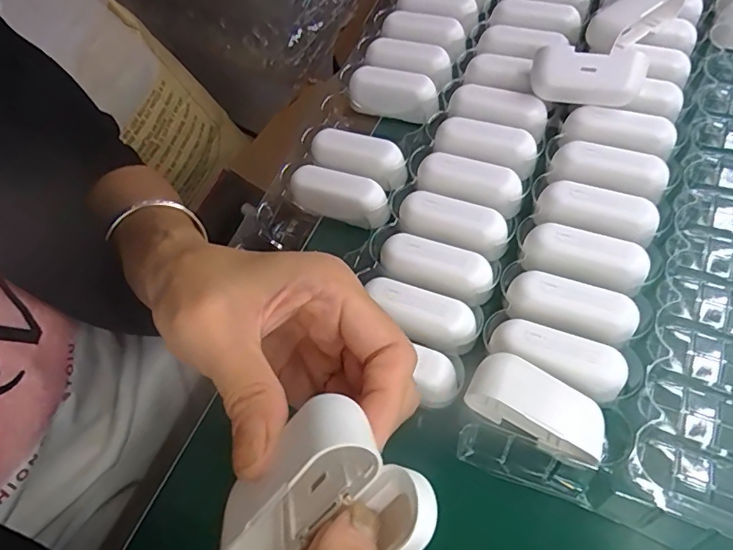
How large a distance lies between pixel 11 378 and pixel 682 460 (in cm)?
31.2

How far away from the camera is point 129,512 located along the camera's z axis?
31.2cm

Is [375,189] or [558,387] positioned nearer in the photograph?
[558,387]

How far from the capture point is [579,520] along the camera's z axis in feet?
1.842

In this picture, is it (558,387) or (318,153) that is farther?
(318,153)

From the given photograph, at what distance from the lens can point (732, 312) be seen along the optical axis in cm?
26.5

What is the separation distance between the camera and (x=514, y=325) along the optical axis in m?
0.251

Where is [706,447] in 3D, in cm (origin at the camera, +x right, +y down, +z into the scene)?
(15.7, 8.0, 23.4)

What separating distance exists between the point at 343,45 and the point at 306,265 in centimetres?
90.7

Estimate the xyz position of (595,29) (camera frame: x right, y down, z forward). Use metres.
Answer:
(0.143, -0.154, 0.318)

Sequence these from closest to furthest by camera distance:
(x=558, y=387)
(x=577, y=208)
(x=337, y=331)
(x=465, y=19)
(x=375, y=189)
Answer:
(x=337, y=331), (x=558, y=387), (x=577, y=208), (x=375, y=189), (x=465, y=19)

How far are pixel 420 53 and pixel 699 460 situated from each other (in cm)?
29.4

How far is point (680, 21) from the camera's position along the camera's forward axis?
1.093ft

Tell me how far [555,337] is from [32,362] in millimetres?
250

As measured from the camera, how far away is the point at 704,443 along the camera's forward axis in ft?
0.773

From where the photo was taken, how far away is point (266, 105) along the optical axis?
3.366 ft

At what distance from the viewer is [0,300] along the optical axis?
227 mm

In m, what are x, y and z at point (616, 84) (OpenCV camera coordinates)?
(0.145, -0.110, 0.294)

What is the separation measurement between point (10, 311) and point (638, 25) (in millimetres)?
402

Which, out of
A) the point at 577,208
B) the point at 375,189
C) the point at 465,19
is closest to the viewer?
the point at 577,208

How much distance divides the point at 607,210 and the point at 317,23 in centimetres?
73.9

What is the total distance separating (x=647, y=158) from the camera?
28.8 centimetres

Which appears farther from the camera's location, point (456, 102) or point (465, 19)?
point (465, 19)
